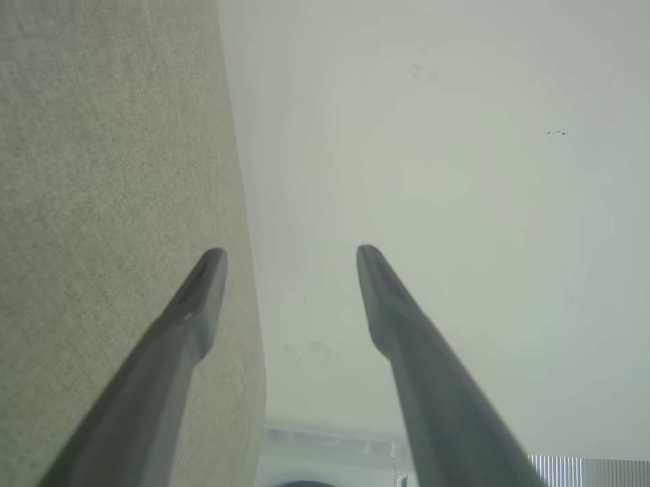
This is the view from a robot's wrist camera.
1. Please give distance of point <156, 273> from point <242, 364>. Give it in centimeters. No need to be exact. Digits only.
24
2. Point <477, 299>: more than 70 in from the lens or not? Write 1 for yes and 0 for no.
0
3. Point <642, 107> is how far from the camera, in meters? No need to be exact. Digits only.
0.55
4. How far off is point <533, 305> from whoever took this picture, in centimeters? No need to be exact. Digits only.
83
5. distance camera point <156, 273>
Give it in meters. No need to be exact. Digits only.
0.20
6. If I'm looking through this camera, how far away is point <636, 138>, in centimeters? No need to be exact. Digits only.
58
